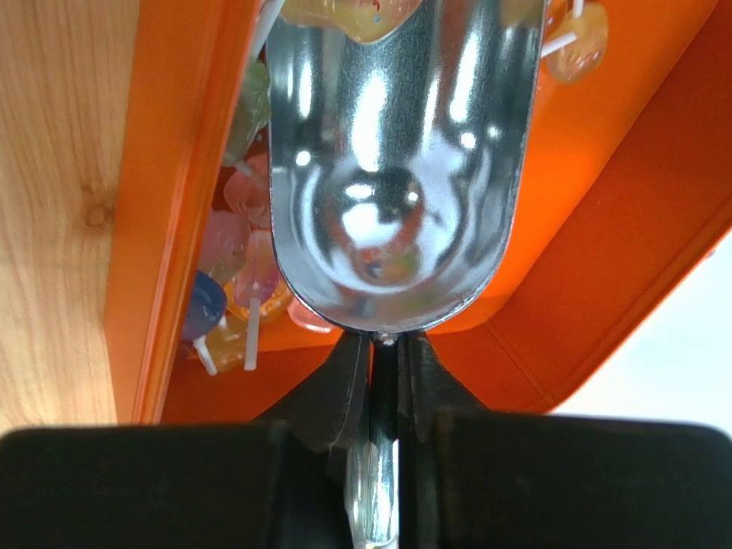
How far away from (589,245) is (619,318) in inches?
1.34

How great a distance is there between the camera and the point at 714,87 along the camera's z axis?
171 millimetres

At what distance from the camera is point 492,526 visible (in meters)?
0.03

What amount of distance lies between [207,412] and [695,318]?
0.60 m

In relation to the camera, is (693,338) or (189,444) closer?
(189,444)

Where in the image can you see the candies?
[232,287]

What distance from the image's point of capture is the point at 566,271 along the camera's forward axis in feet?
0.73

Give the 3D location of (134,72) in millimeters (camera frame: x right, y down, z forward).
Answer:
(-50, -43, 106)

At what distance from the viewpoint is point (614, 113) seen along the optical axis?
0.616 feet

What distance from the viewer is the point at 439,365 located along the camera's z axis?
4.03 inches

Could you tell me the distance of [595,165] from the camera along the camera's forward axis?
0.669ft

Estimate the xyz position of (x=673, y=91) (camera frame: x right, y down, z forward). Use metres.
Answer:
(0.118, -0.070, 0.183)

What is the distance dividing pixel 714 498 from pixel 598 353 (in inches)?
7.94

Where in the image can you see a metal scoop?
(392, 172)

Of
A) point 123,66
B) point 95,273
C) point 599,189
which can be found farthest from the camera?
point 599,189

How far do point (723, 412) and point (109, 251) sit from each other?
0.69 m

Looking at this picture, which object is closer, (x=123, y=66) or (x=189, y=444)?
(x=189, y=444)

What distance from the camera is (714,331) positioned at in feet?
1.83

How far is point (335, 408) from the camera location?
8.0 cm
